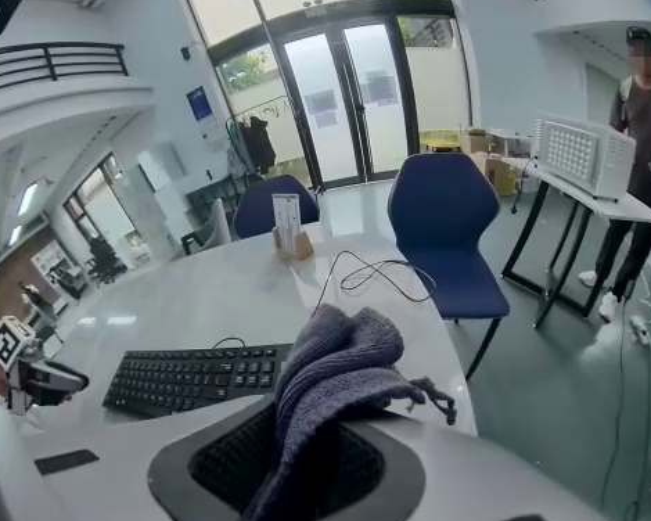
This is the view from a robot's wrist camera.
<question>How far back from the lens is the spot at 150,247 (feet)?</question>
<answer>about 10.5 feet</answer>
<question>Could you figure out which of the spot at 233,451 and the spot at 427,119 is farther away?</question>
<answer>the spot at 427,119</answer>
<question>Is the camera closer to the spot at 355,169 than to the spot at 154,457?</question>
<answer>no</answer>
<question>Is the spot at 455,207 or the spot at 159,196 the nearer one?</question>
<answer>the spot at 455,207</answer>
